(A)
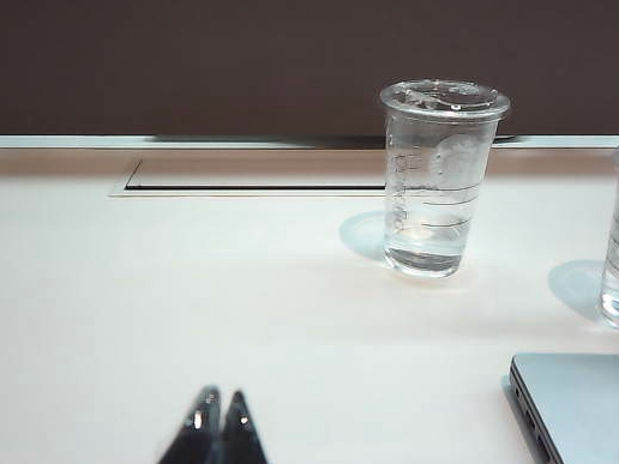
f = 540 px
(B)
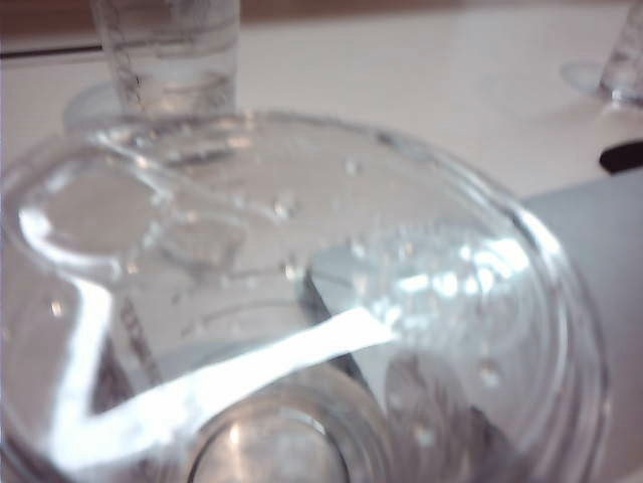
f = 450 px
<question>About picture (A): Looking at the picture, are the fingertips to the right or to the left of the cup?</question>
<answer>Left</answer>
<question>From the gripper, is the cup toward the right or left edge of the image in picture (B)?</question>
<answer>Left</answer>
